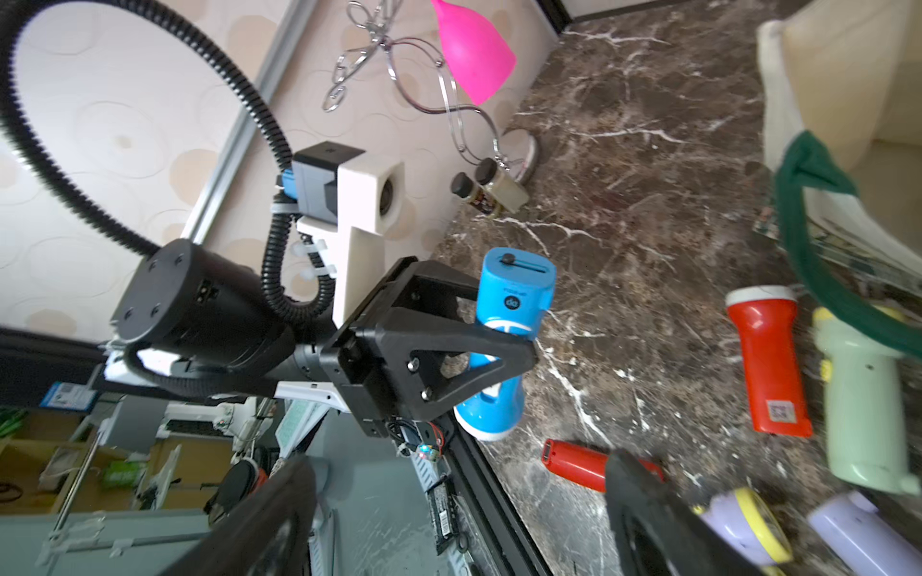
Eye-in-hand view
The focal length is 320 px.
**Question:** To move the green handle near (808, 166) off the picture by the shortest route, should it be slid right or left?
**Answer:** Right

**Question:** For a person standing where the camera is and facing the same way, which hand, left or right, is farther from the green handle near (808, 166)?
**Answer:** Left

